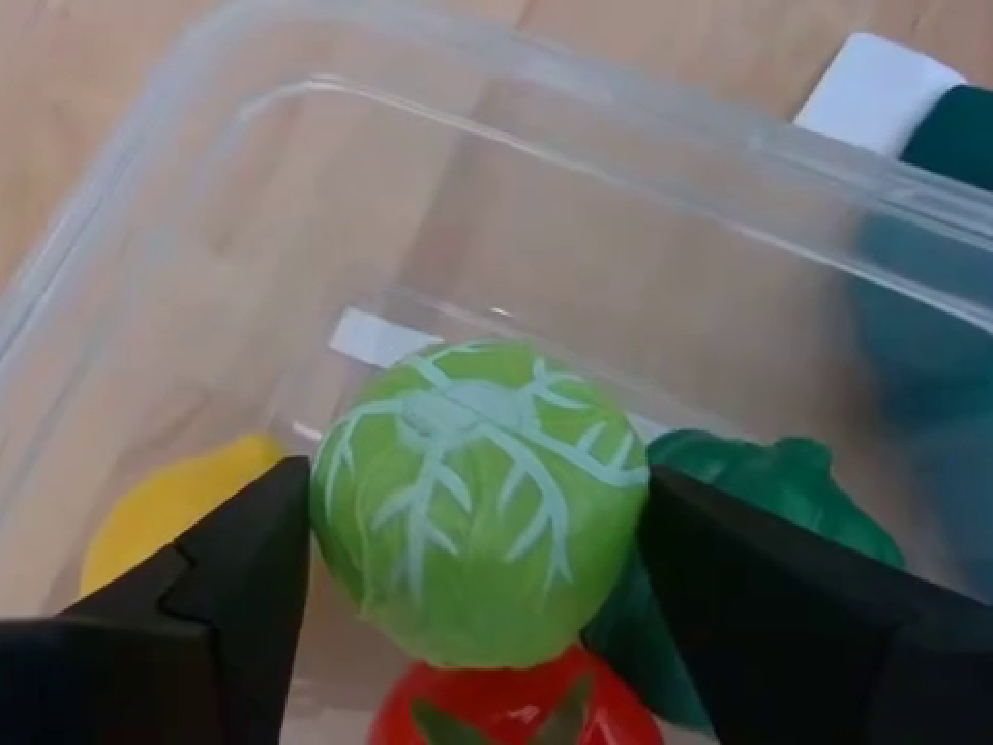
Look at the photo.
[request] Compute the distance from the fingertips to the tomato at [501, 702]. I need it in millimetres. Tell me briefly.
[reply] About 33 mm.
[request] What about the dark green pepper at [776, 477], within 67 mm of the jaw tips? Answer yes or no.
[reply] yes
